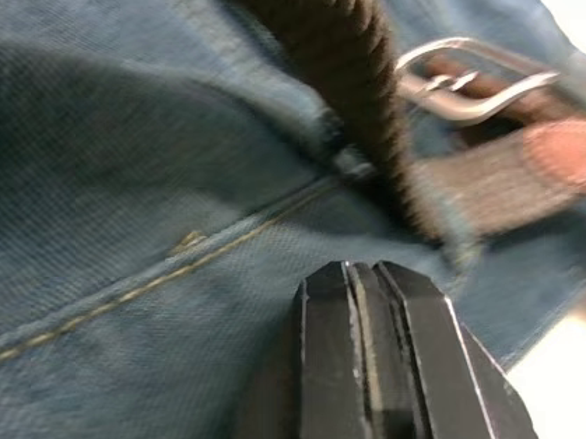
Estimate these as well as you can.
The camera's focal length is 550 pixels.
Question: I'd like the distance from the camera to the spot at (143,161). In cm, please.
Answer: 9.8 centimeters.

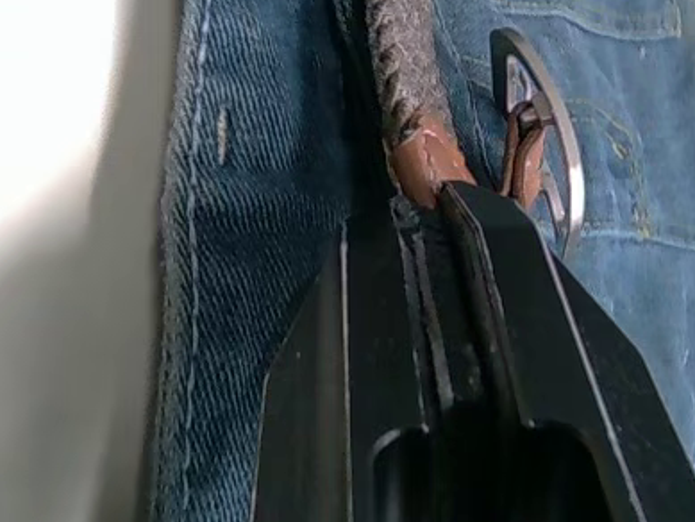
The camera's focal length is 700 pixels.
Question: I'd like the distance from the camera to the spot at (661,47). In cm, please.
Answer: 30.1 centimeters.

